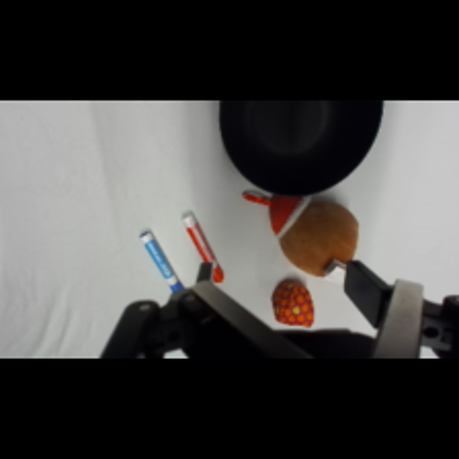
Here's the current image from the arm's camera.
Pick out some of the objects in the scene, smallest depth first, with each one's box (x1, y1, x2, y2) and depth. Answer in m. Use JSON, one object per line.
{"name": "brown plush toy", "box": [244, 193, 359, 277], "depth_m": 0.308}
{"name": "black bowl", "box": [221, 100, 383, 197], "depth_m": 0.337}
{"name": "red marker", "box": [182, 213, 223, 283], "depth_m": 0.367}
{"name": "orange patterned bean bag", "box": [273, 281, 314, 328], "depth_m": 0.373}
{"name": "blue marker", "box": [141, 232, 184, 293], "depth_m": 0.378}

